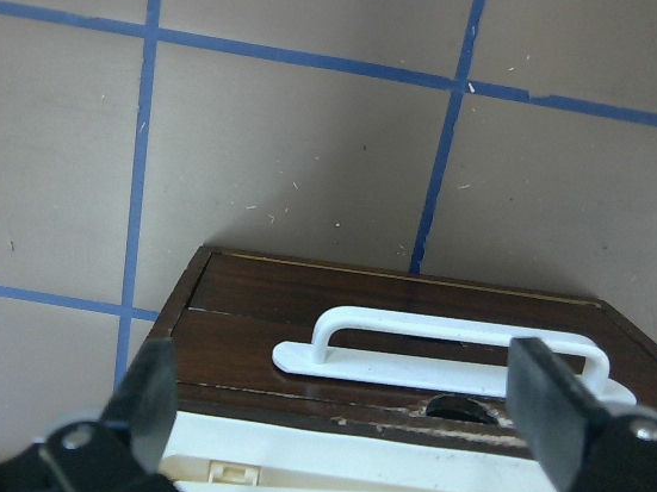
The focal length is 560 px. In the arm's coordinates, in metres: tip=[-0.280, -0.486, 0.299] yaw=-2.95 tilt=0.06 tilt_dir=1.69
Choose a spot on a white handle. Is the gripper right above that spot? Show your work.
White handle: at (317, 359)
Going straight down, the gripper lands at: (325, 158)
Offset right in the picture ≈ -0.007 m
Offset up in the picture ≈ -0.085 m
Picture right, in the arm's axes = (cos(yaw), sin(yaw)) = (cos(-2.95), sin(-2.95)) = (-0.982, -0.190)
Picture up, in the arm's axes = (-sin(yaw), cos(yaw)) = (0.190, -0.982)
Move = offset right × picture right + offset up × picture up = -0.007 × (-0.982, -0.190) + (-0.085) × (0.190, -0.982) = (-0.009, 0.085) m
Goal = tip + move = (-0.280, -0.486) + (-0.009, 0.085) = (-0.289, -0.401) m
Distance to move = √((-0.009)² + 0.085²) = 0.085 m
Lined up (within 0.02 m)? 0.085 ≥ 0.02, so no
